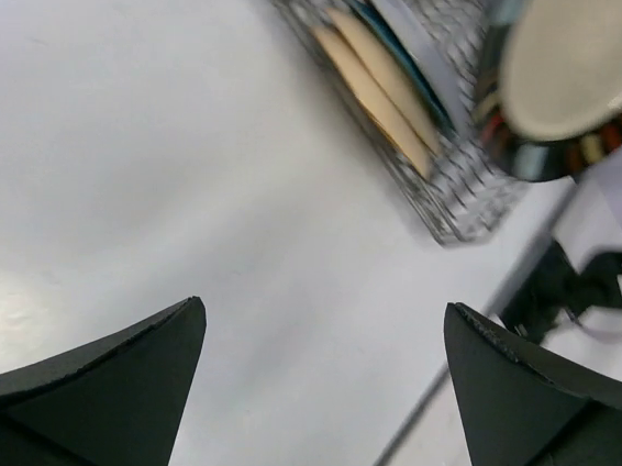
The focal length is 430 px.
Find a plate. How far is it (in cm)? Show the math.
Pixel: (384, 113)
Endpoints: (318, 26), (429, 173)
Size in the image = sqrt((429 - 318)**2 + (173 - 26)**2) = 184 px
Real size ~ 17.5 cm
Distance = focal length * real size / size in the image = 430 * 17.5 / 184 = 40.9 cm
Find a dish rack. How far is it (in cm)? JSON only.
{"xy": [467, 198], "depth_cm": 63.1}
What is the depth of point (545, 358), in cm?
9.4
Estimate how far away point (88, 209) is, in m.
0.381
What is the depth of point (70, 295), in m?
0.367
